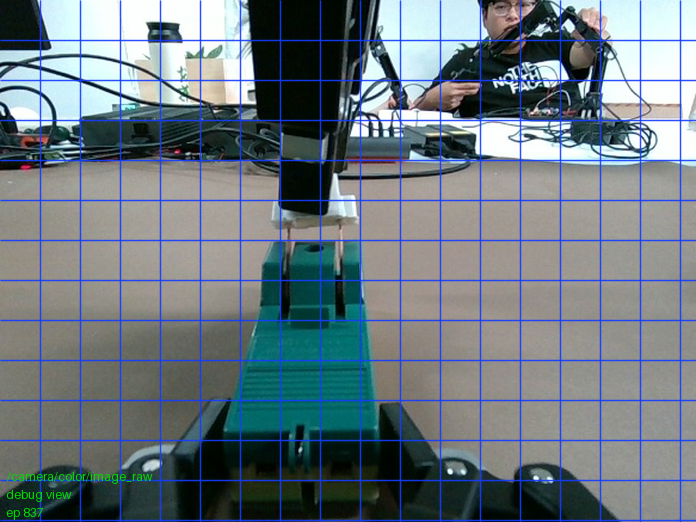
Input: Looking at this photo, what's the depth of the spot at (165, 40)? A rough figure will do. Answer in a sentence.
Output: Along the camera's viewing axis, the spot at (165, 40) is 94cm out.
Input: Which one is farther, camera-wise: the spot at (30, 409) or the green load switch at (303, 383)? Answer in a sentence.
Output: Seen from the camera, of the spot at (30, 409) and the green load switch at (303, 383) the further one is the spot at (30, 409).
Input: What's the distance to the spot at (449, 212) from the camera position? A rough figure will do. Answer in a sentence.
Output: The picture puts the spot at (449, 212) at a depth of 41cm.
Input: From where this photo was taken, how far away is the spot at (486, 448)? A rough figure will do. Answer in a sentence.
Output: The distance between the lens and the spot at (486, 448) is 15cm.
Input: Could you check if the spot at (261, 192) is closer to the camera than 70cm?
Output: Yes.
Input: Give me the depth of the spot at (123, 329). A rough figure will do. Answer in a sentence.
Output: From the viewpoint of this photo, the spot at (123, 329) is 23cm away.
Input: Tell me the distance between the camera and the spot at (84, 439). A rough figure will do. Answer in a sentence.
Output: The range from the camera to the spot at (84, 439) is 16cm.
